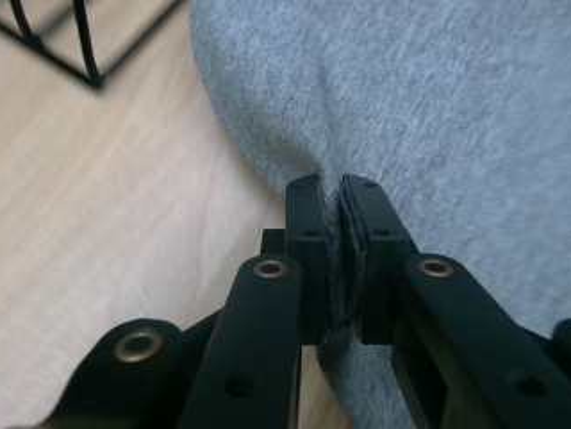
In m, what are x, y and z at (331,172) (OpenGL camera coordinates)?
(0.012, 0.011, -0.104)

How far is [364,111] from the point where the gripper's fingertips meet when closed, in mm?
34

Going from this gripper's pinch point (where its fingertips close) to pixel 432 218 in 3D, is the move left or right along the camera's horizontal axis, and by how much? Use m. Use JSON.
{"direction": "right", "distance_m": 0.025}

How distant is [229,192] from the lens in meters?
0.128

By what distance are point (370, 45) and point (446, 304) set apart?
9.2 cm

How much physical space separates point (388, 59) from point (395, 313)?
0.082m

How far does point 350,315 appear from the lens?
3.53 inches

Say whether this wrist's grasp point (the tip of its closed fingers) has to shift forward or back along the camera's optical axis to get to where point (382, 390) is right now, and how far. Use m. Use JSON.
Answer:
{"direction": "back", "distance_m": 0.020}

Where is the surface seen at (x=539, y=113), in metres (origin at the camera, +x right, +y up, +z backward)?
(0.082, 0.033, -0.121)

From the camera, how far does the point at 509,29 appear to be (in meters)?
0.133

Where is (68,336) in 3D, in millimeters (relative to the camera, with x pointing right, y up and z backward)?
(-63, -36, -115)

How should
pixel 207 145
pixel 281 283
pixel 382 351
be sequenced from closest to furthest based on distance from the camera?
pixel 281 283
pixel 382 351
pixel 207 145

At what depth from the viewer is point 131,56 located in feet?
0.485

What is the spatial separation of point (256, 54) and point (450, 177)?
0.212 ft

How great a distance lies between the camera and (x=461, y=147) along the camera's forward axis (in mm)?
113

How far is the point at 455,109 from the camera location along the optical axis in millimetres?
117

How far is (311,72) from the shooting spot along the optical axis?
0.355ft

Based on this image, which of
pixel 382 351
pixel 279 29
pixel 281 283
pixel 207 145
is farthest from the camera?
pixel 207 145

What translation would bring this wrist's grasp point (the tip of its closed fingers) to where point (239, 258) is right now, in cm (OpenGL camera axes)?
(-2.9, -1.2, -1.0)

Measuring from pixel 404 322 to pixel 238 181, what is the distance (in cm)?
7.5

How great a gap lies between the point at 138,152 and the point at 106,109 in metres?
0.022

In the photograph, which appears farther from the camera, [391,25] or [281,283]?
[391,25]

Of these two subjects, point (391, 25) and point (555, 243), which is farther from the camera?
point (391, 25)

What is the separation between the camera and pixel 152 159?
133mm

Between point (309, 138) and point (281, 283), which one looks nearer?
point (281, 283)

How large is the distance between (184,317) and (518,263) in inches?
3.76

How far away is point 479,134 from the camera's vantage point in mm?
115
